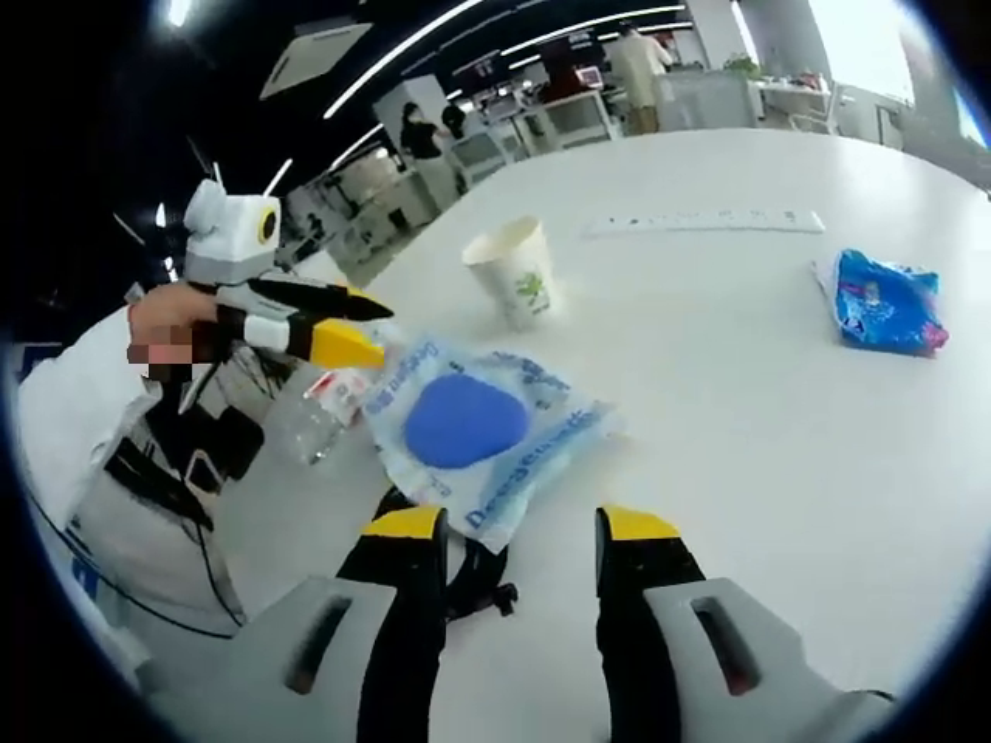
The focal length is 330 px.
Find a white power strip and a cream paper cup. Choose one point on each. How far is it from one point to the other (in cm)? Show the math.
White power strip: pixel (776, 220), depth: about 24.9 cm
Cream paper cup: pixel (507, 259), depth: about 23.5 cm
Difference in the image plane: about 30.6 cm
Depth difference = 24.9 - 23.5 = 1.4 cm
Straight-line distance = sqrt(difference in the image plane^2 + depth difference^2) = sqrt(30.6^2 + 1.4^2) = 30.6 cm
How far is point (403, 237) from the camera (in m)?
3.97
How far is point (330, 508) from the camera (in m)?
0.24
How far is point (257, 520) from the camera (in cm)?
26.3
